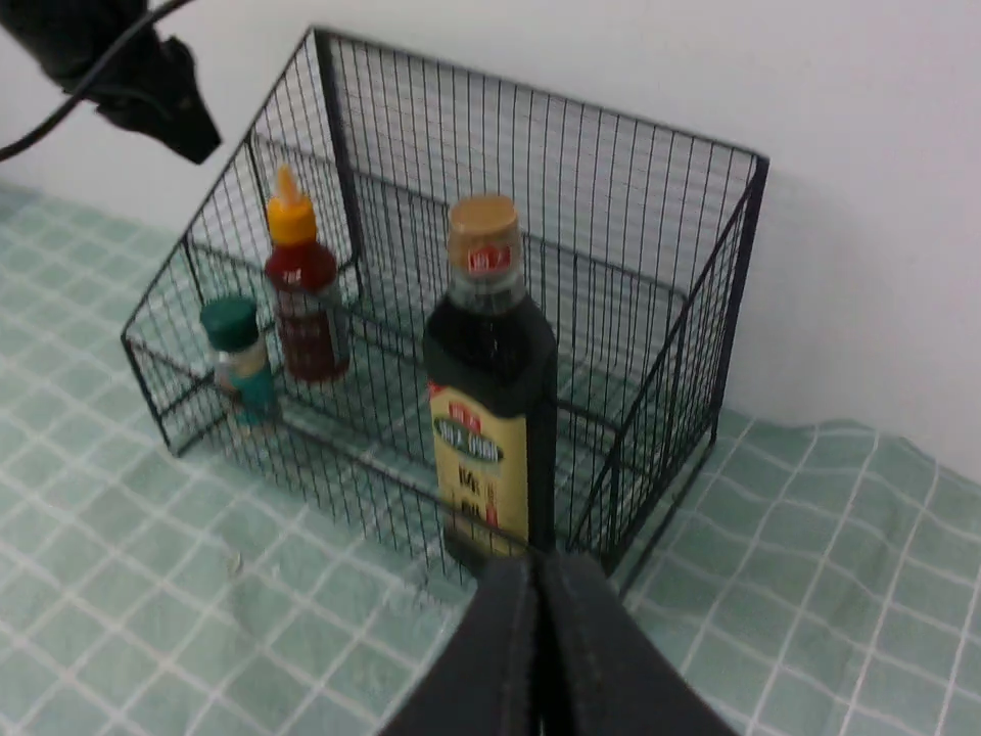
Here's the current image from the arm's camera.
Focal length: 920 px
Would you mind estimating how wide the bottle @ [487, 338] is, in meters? Roughly 0.068m.
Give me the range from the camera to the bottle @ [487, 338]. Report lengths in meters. It's about 0.459m away.
